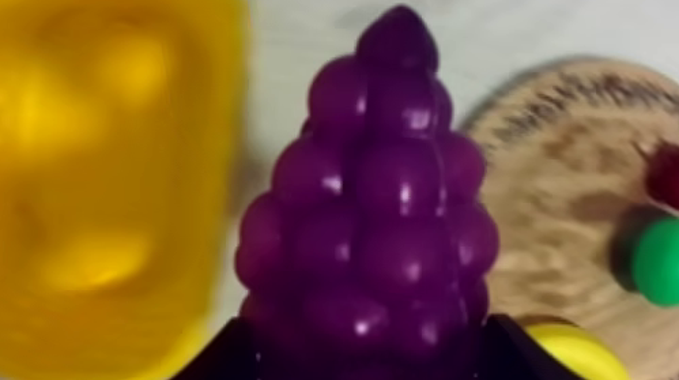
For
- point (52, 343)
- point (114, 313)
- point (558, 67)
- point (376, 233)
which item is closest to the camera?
point (376, 233)

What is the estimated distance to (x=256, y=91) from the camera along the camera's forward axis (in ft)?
1.118

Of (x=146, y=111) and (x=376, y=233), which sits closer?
(x=376, y=233)

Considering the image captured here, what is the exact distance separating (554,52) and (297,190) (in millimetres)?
315

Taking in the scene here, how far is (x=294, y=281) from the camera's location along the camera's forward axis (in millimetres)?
111

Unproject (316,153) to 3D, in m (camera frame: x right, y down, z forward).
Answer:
(-0.005, -0.008, 0.112)

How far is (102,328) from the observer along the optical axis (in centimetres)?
29.1

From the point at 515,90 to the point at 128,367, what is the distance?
30.2 cm

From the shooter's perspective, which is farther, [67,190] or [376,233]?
[67,190]

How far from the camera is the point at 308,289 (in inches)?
4.26

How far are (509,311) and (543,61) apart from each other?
0.601ft

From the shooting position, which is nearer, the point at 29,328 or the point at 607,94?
the point at 29,328

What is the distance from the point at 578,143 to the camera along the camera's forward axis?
1.172 feet

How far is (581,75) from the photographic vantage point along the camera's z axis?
35.5 cm

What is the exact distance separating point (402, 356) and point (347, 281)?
0.063ft

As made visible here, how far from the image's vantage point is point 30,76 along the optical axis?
0.310 metres

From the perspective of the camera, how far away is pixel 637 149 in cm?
36.0

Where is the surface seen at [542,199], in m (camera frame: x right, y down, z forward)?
(0.144, 0.006, 0.356)

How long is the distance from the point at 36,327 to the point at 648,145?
45.0 centimetres

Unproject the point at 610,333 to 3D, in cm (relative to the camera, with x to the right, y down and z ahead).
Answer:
(21.4, 11.3, 36.7)

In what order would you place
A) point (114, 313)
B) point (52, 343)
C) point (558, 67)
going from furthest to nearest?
point (558, 67) > point (114, 313) > point (52, 343)

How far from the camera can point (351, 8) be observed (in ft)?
1.129

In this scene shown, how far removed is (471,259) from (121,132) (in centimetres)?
28.6
